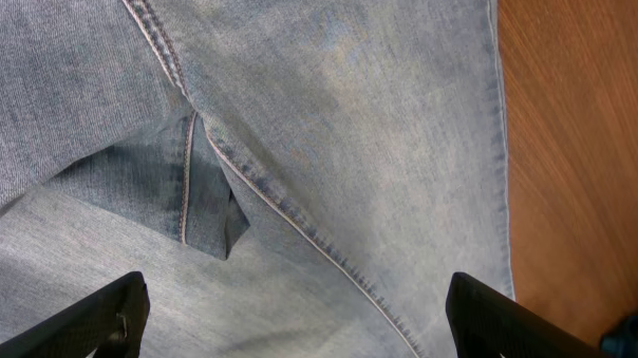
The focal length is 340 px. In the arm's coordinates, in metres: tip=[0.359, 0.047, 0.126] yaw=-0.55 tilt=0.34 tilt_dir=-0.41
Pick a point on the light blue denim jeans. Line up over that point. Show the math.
Light blue denim jeans: pixel (256, 116)
Where the gripper would land: (225, 138)
Gap right in the picture: about 0.020 m
Gap up in the picture: about 0.012 m
Picture right, in the arm's axes = (cos(yaw), sin(yaw)) = (cos(-0.55), sin(-0.55)) = (0.853, -0.523)
Picture up, in the arm's axes = (-sin(yaw), cos(yaw)) = (0.523, 0.853)
Move = gap right * picture right + gap up * picture up = 0.020 * (0.853, -0.523) + 0.012 * (0.523, 0.853) = (0.023, 0.000) m
Target = tip + move = (0.359, 0.047) + (0.023, 0.000) = (0.382, 0.047) m
Distance to move = sqrt(0.023^2 + 0.000^2) = 0.023 m
Lined up before the move (within 0.02 m)? 0.023 >= 0.02, so no
